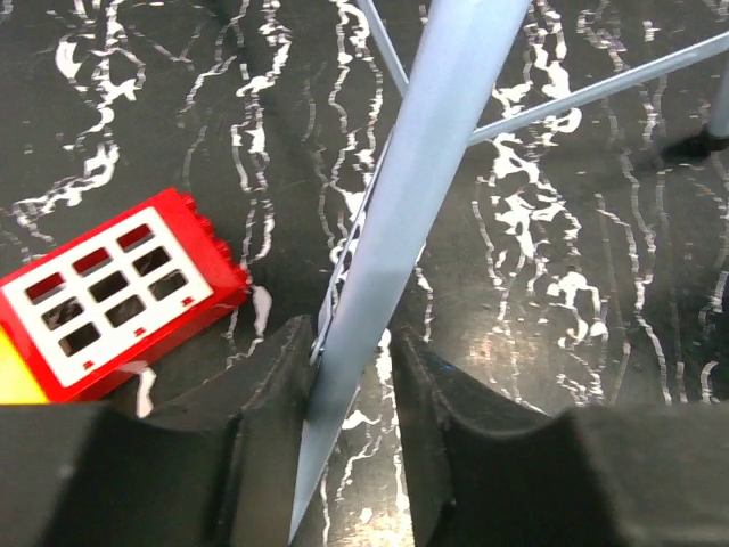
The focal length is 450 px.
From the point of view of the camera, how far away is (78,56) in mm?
271

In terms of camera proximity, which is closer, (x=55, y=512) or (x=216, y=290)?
(x=55, y=512)

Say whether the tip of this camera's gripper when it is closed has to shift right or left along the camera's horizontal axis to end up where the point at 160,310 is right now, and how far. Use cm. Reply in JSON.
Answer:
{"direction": "left", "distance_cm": 8.9}

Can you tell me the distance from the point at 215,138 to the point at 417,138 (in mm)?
211

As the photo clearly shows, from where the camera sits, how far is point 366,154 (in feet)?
0.890

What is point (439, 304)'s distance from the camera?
0.255 m

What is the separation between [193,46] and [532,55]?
0.726 ft

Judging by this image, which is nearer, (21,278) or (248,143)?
(21,278)

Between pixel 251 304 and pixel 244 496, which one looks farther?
pixel 251 304

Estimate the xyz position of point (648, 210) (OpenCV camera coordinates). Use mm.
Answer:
(184, -42, 278)

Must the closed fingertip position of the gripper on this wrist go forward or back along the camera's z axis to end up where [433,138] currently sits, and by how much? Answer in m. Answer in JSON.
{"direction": "back", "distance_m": 0.063}

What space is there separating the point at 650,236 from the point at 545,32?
15.3 centimetres

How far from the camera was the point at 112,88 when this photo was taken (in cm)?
26.8

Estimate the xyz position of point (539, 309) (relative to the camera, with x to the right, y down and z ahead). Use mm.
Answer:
(107, 19, 259)

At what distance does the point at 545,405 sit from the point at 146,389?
21.7cm

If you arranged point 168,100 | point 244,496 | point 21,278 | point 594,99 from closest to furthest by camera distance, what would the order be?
point 244,496 → point 21,278 → point 168,100 → point 594,99

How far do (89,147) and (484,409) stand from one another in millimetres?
274

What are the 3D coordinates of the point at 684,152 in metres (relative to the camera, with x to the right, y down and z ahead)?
(0.215, -0.082, 0.288)

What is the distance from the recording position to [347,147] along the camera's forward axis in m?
0.271

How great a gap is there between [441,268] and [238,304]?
0.116m

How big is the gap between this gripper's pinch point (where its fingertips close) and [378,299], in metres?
0.044

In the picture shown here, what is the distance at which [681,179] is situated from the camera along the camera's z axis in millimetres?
284

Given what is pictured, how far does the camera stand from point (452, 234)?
10.41 inches

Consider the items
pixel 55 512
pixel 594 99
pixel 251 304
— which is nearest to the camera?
pixel 55 512

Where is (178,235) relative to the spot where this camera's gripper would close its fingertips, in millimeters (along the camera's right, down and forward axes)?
(-85, -39, 68)

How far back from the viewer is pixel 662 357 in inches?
10.17

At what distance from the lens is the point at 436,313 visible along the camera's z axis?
254 millimetres
